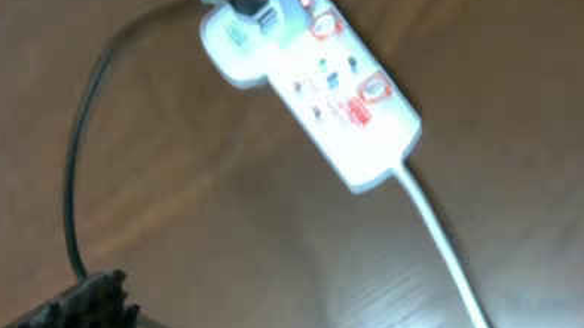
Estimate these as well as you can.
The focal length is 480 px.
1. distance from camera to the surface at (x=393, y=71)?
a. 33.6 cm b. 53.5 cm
a.
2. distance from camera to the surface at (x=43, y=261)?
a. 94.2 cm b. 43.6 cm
b.
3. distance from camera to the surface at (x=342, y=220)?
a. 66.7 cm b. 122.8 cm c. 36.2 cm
c.
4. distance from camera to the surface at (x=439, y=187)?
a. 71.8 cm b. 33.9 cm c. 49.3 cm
b.
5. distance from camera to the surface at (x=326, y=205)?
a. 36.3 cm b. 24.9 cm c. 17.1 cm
a.
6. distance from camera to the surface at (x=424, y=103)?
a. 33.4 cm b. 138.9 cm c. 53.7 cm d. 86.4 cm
a.
